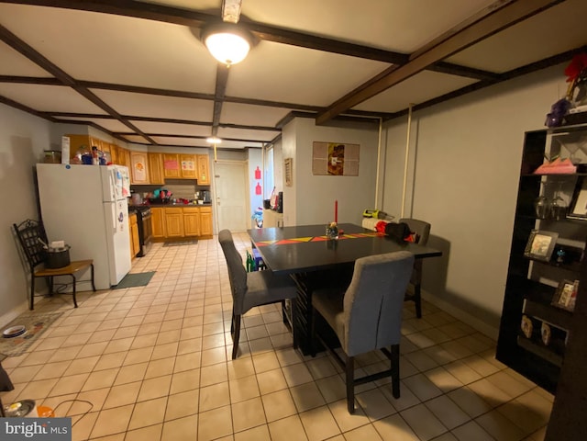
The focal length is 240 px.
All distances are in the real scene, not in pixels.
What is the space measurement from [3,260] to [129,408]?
234 cm

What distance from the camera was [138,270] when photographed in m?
4.02

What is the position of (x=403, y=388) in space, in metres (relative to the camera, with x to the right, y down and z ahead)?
(0.77, 1.18, 1.71)

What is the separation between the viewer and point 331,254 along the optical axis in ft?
5.84

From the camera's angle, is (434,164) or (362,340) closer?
(362,340)

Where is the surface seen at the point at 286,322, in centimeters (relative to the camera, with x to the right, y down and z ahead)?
(-7, 104, 247)

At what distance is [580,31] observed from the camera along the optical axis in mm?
1456

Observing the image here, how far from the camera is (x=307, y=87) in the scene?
2.41 metres

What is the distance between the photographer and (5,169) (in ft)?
8.53

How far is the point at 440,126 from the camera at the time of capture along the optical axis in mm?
2695

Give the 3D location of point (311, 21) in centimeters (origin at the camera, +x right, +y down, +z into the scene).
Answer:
(11, -117, 142)

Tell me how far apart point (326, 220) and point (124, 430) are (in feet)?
9.56

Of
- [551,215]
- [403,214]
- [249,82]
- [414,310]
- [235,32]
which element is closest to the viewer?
[235,32]

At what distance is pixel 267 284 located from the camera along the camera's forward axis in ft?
6.67

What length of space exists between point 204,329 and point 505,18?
316 centimetres

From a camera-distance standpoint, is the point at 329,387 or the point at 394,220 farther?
the point at 394,220

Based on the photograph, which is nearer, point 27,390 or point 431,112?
point 27,390

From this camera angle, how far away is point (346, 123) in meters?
3.54

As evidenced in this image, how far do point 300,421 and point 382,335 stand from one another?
2.35 feet

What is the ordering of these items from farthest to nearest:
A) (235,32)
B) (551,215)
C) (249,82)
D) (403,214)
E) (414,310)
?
(403,214), (414,310), (249,82), (551,215), (235,32)

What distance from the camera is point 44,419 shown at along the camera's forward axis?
1.41 m

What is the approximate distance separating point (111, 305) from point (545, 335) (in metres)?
4.11

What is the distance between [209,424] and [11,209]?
319 cm
